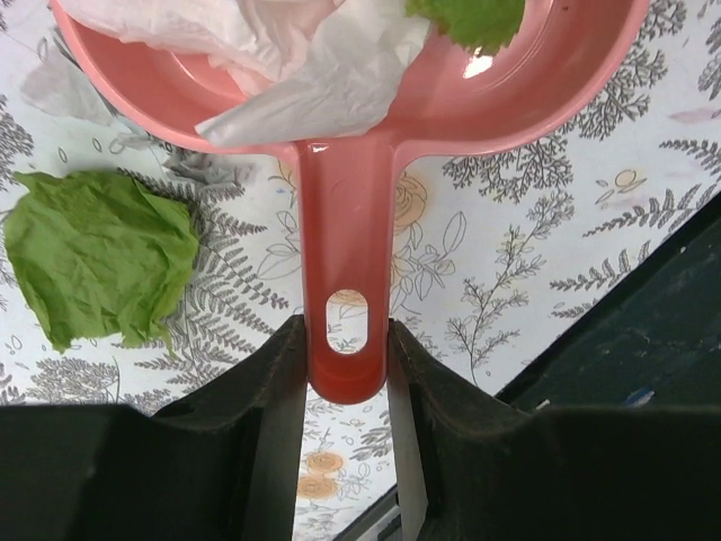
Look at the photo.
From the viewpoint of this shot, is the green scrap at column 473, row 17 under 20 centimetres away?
Yep
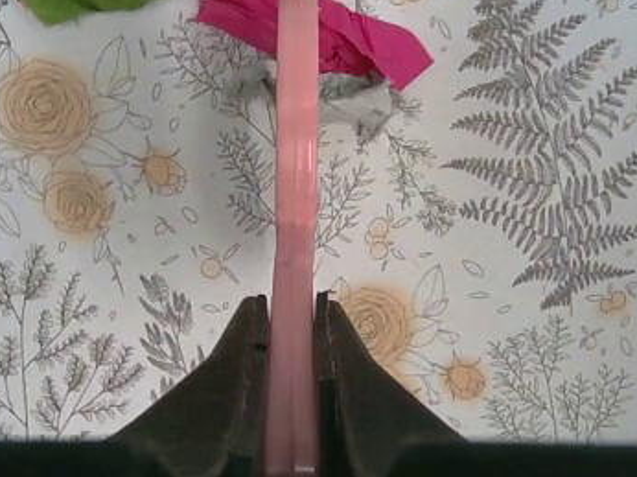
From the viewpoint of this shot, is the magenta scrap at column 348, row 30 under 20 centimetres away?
Nope
